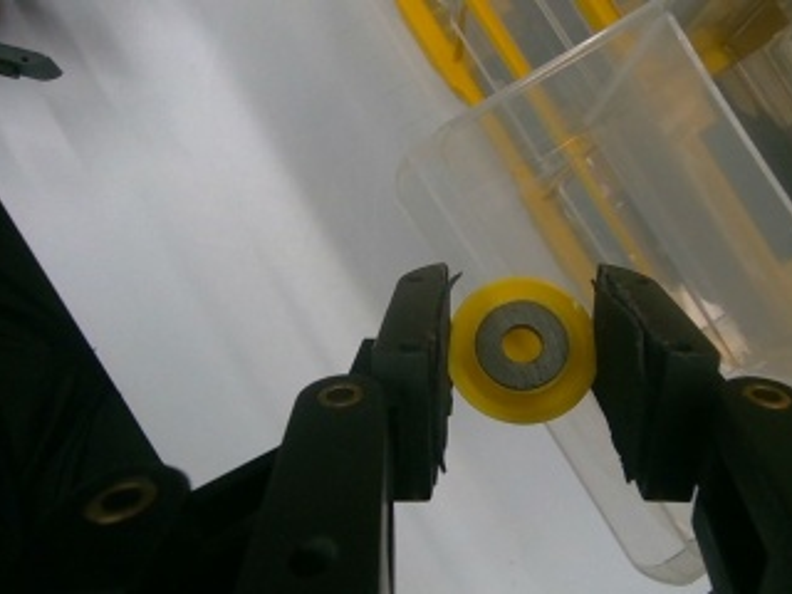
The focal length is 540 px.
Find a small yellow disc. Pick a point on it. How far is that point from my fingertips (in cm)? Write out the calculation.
Where the fingertips would meet: pixel (521, 338), depth ≈ 11.2 cm
Small yellow disc: pixel (520, 365), depth ≈ 9.6 cm
Forward = object depth - fingertip depth = 9.6 - 11.2 = -1.6 cm
Right of the fingertips ≈ -0.1 cm
Down from the fingertips ≈ 0.4 cm
Distance = sqrt(forward^2 + right^2 + down^2) = sqrt((-1.6)^2 + (-0.1)^2 + 0.4^2) = 1.7 cm
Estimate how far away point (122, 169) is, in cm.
39.4
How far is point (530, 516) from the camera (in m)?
0.41
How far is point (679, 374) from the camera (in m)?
0.07
